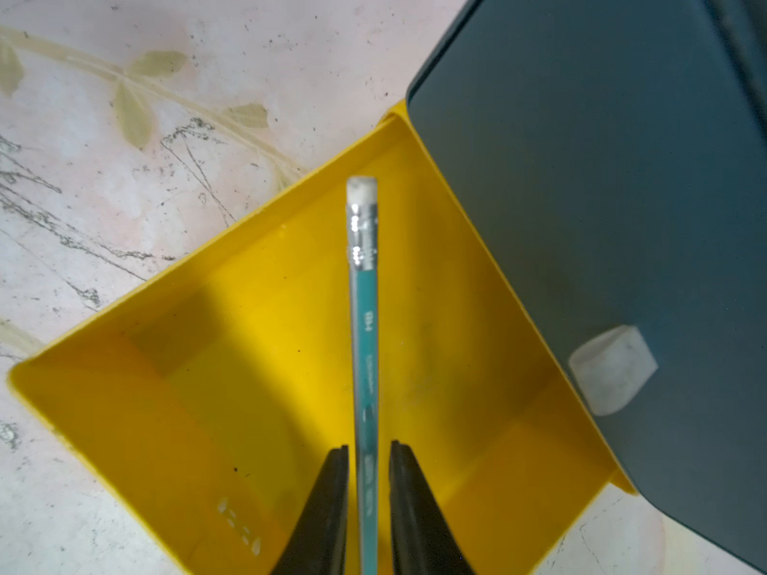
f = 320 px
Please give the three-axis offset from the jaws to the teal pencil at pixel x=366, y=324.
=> Left 0.0 in; up 1.7 in; forward 0.2 in
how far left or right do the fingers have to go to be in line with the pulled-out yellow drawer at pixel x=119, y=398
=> Left 3.6 in
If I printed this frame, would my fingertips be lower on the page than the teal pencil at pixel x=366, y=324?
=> Yes
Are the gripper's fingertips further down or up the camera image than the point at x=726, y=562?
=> Up
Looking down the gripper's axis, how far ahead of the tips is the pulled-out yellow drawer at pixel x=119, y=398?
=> Approx. 1.0 in
